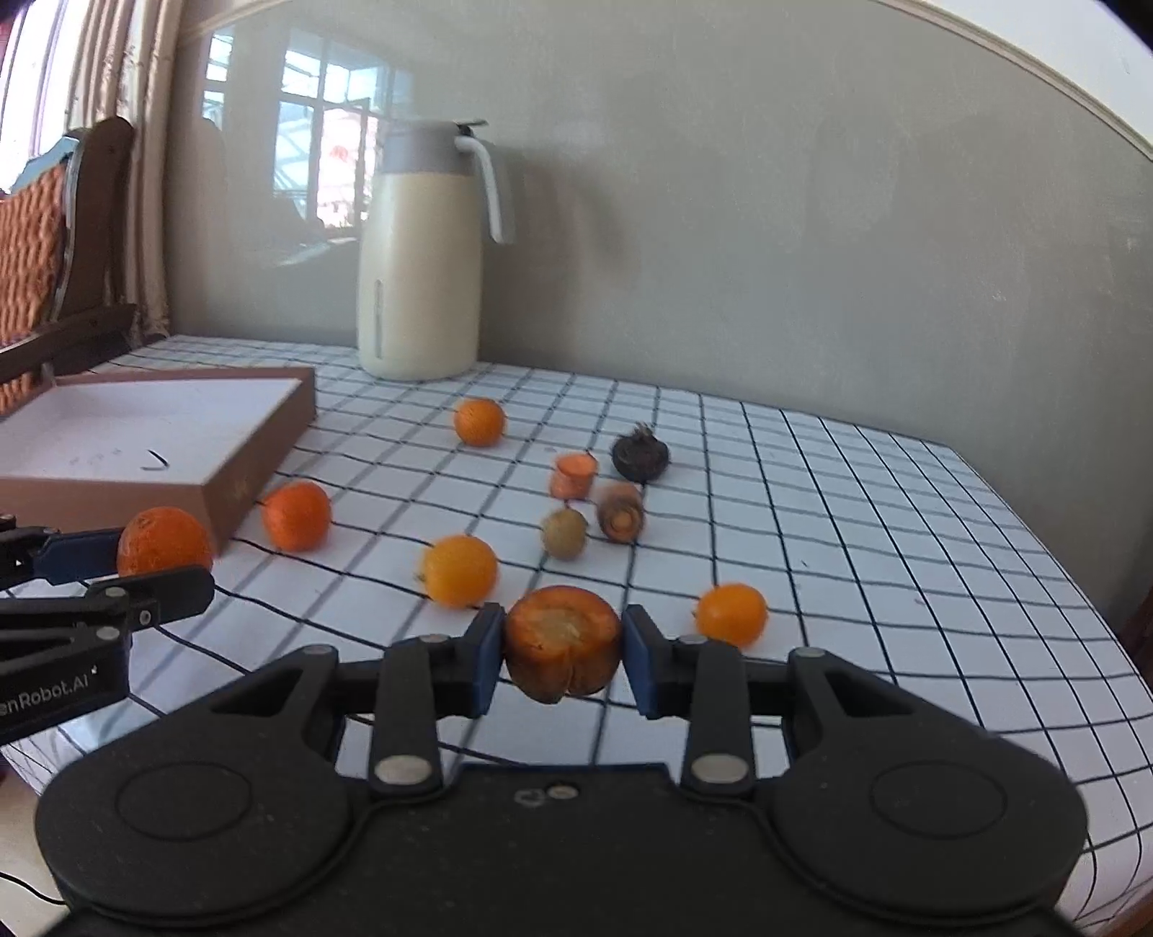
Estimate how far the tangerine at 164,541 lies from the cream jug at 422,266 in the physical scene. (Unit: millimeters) ~401 millimeters
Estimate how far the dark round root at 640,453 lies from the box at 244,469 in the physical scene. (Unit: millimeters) ~266 millimeters
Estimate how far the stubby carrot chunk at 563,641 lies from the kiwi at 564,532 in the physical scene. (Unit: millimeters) ~161 millimeters
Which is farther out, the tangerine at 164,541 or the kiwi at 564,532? the kiwi
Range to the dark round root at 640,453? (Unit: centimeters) ~38 centimeters
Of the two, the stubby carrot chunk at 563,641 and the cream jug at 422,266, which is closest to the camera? the stubby carrot chunk
